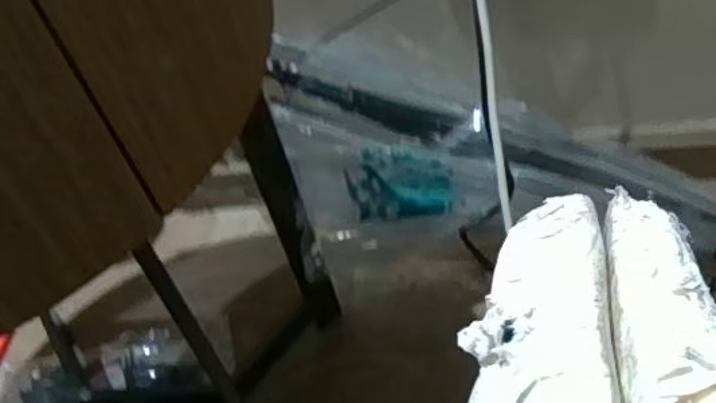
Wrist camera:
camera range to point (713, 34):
76.9cm
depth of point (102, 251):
39.8cm
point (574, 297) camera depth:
9.7cm
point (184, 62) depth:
40.2cm
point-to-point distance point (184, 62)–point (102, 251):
9.0cm
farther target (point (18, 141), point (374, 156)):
point (374, 156)
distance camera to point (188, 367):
86.3cm
